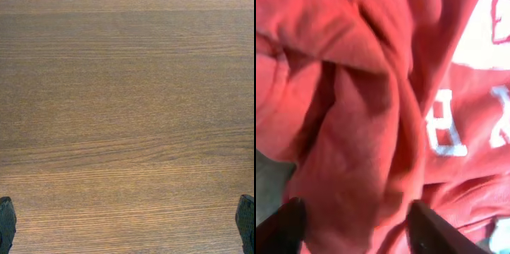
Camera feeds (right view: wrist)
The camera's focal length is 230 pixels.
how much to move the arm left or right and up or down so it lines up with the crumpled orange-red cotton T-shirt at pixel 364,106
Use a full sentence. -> The planar move that aligns the end effector with the crumpled orange-red cotton T-shirt at pixel 364,106 is 0.2 in to the right and 1.3 in up.
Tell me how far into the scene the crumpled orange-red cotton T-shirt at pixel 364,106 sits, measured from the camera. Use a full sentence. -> The camera depth at the crumpled orange-red cotton T-shirt at pixel 364,106 is 4.3 in.
